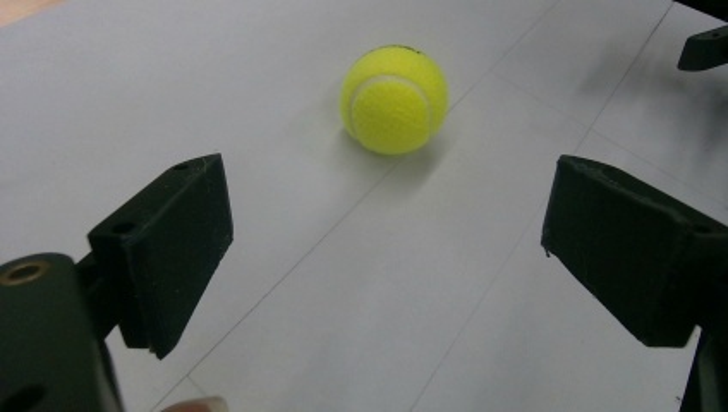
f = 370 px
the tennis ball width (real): 6 centimetres.
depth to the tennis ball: 21 centimetres.
